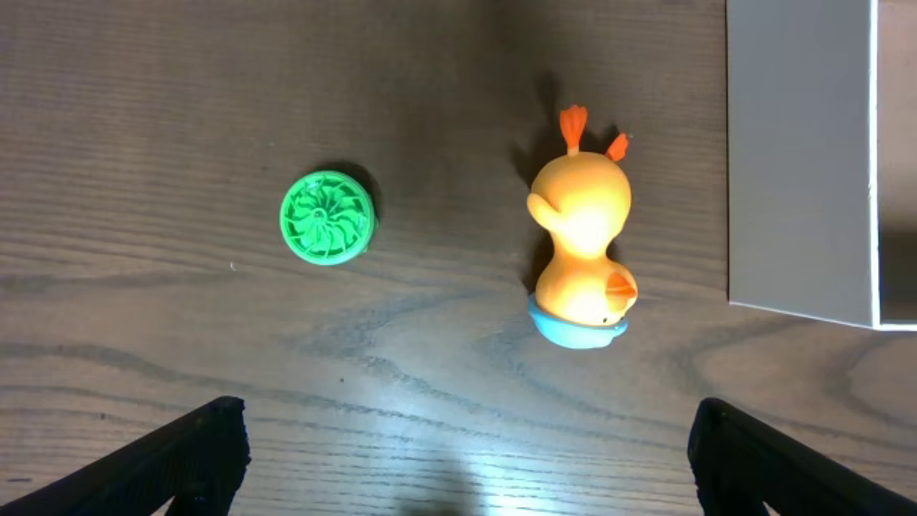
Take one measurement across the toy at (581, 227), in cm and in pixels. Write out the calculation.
True size ≈ 12.2 cm
Opposite edges: (580, 108), (583, 347)
Apparent size = √((583 − 580)² + (347 − 108)²) = 239 px
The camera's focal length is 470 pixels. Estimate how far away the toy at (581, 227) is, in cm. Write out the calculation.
Depth = focal length × true size / apparent size = 470 × 12.2 / 239 = 24.0 cm
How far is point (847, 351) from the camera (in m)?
0.28
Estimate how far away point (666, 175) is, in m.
0.28
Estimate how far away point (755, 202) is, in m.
0.26
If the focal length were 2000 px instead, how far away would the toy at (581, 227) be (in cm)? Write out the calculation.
Depth = focal length × true size / apparent size = 2000 × 12.2 / 239 = 102.1 cm
